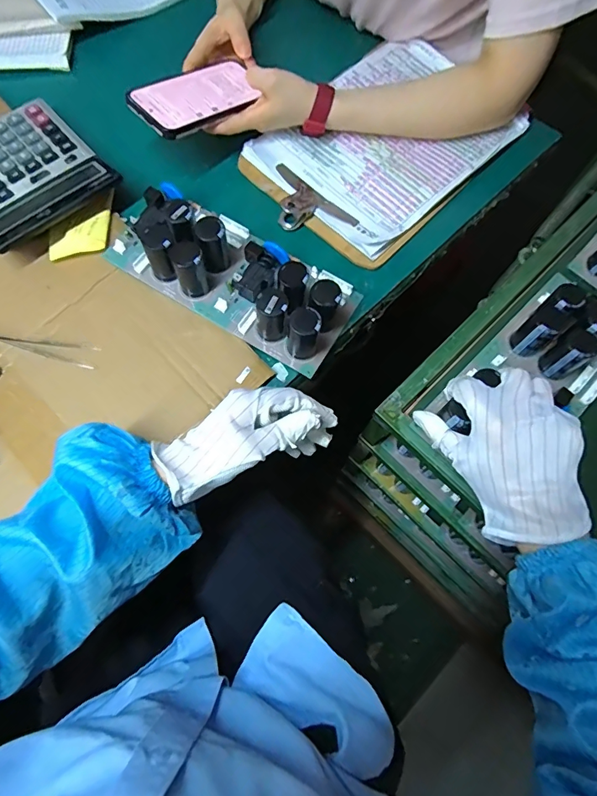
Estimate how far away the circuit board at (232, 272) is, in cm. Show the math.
Opposite edges: (122, 214), (338, 338)
Physical size across the line of sight ≈ 24.7 cm
Apparent size = sqrt((338 - 122)^2 + (338 - 214)^2) = 249 px
Focal length ≈ 430 px
Depth = focal length * physical size / apparent size = 430 * 24.7 / 249 = 42.7 cm
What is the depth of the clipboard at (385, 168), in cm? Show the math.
Opposite edges: (276, 201), (438, 52)
Physical size across the line of sight ≈ 26.2 cm
Apparent size = sqrt((438 - 276)^2 + (201 - 52)^2) = 220 px
Depth = focal length * physical size / apparent size = 430 * 26.2 / 220 = 51.2 cm
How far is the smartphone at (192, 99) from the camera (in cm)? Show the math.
Opposite edges: (129, 108), (246, 69)
Physical size across the line of sight ≈ 13.4 cm
Apparent size = sqrt((246 - 129)^2 + (108 - 69)^2) = 123 px
Depth = focal length * physical size / apparent size = 430 * 13.4 / 123 = 46.8 cm
